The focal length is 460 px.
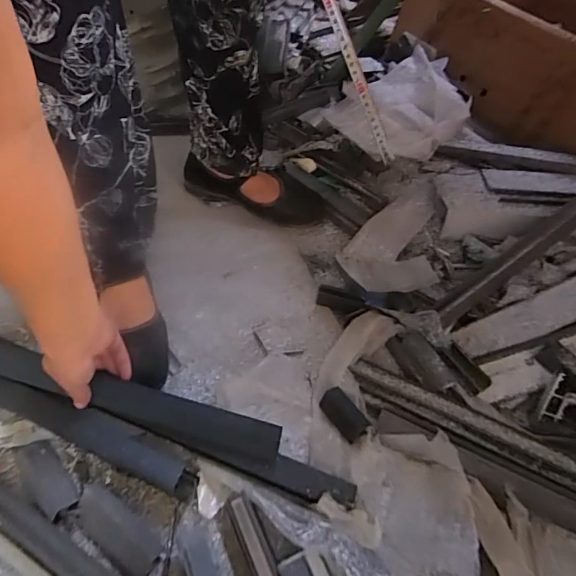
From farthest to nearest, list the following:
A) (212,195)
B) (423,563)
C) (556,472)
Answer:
(212,195), (556,472), (423,563)

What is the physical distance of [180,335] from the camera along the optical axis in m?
0.63

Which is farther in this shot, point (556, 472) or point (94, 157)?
point (556, 472)

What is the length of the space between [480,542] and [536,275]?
0.34 meters

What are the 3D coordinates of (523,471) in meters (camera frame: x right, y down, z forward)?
(0.232, 0.178, 0.565)

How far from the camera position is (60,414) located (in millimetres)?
535

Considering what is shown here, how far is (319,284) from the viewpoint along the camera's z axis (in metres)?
0.70

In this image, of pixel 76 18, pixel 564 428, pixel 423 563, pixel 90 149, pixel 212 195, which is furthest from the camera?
pixel 212 195

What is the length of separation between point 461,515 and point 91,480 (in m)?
0.38

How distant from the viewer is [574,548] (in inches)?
20.16

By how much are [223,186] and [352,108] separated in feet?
0.97

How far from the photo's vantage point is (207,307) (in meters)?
0.67

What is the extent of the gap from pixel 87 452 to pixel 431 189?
634 mm

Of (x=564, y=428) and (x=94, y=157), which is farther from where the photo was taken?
(x=564, y=428)

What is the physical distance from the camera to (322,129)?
2.865 ft

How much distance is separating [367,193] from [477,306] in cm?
24.5

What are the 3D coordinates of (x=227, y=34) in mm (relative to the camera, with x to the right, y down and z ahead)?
(-78, -329, 539)

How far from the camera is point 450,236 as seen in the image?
2.436 feet

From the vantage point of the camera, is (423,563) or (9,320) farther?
(9,320)

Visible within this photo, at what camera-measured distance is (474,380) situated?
0.60 meters

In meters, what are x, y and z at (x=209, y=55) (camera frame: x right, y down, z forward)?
(-0.106, -0.317, 0.566)

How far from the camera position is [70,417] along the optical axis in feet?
1.75

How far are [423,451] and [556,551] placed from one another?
12.4 cm
